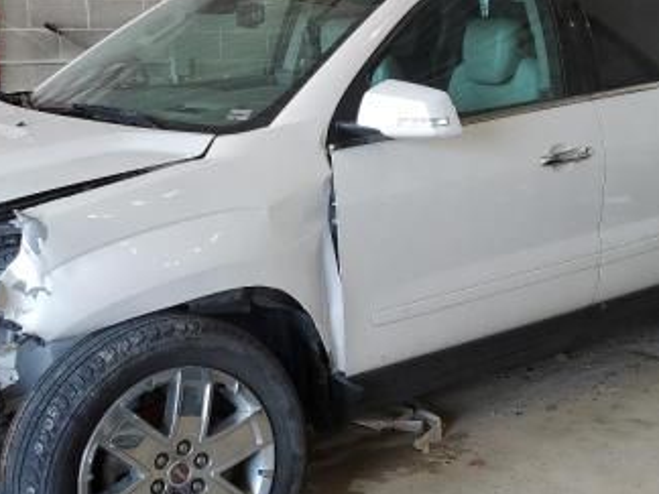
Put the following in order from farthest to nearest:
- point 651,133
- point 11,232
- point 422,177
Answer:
point 651,133 > point 422,177 > point 11,232

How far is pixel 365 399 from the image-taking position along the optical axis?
10.6ft

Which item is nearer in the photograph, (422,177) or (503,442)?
(422,177)

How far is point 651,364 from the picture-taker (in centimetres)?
481

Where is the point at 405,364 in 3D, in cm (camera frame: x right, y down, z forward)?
(23, 36, 332)

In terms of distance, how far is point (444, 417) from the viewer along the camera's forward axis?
4.20 m

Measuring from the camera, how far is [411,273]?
324 centimetres

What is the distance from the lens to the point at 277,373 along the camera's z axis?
2975mm

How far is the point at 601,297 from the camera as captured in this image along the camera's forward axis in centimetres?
388

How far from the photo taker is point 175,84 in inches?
138

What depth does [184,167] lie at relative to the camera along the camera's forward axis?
9.37 ft

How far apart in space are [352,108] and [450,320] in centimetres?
75

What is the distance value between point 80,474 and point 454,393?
2.09 m

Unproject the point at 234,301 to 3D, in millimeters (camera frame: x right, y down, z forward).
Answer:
(-256, 149, 2940)

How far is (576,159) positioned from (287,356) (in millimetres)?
1166

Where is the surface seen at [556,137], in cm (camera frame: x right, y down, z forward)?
(73, -35, 354)

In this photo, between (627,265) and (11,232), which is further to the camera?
(627,265)

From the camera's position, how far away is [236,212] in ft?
9.43

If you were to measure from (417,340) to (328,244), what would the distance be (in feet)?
1.58

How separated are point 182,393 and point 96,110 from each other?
1052mm

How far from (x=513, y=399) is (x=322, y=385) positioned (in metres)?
1.43

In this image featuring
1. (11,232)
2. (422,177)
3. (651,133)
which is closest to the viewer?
(11,232)

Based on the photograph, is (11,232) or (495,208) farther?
(495,208)
